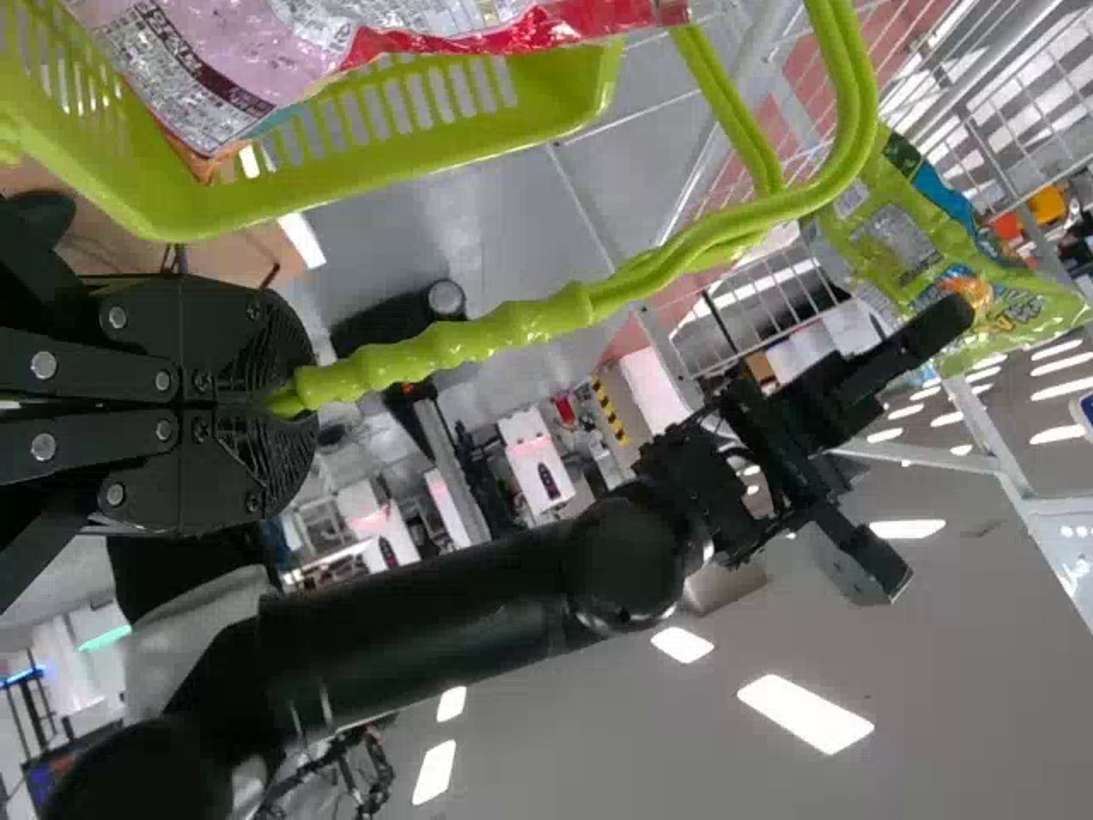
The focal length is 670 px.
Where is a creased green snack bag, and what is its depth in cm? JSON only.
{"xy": [900, 240], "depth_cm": 55.0}
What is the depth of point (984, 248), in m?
0.514
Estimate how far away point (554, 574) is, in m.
0.369
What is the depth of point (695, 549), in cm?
40.4
